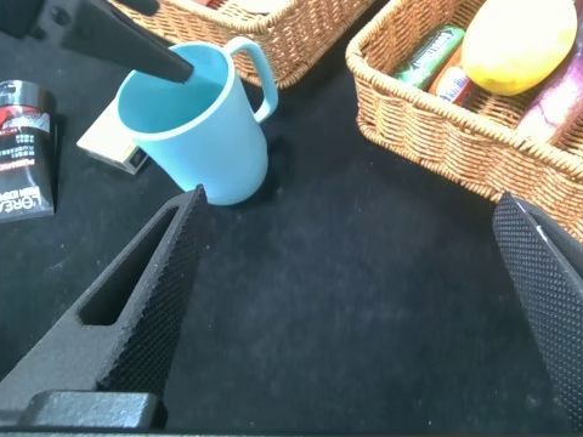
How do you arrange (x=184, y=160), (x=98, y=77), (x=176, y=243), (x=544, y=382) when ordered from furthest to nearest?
1. (x=98, y=77)
2. (x=184, y=160)
3. (x=544, y=382)
4. (x=176, y=243)

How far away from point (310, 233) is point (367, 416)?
12.3 centimetres

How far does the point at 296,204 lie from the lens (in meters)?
0.29

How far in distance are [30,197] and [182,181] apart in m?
0.17

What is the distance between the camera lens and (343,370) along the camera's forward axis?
0.23 metres

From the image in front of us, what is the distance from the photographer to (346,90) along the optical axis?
0.34 metres

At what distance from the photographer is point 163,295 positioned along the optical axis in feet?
0.31

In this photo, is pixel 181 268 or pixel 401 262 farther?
pixel 401 262

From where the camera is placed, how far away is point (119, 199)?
0.34 meters

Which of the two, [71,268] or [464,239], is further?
[71,268]

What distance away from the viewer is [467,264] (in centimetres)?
24.2

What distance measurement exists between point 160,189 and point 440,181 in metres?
0.22

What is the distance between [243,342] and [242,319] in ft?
0.05

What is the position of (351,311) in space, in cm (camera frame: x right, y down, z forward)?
(3.8, 5.9, 24.7)

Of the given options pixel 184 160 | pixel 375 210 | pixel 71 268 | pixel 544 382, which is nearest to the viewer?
pixel 544 382

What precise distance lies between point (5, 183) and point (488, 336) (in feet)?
1.30

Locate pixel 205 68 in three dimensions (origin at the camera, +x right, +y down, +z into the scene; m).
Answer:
(-0.056, -0.098, 0.264)

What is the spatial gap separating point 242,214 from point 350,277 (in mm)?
97

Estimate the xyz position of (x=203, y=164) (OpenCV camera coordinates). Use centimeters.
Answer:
(-5.5, -3.4, 25.3)

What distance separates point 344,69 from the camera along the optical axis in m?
0.35

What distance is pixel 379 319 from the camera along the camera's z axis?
24.0cm

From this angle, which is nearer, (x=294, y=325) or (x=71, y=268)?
(x=294, y=325)

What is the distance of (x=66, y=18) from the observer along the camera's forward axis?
19.5 cm
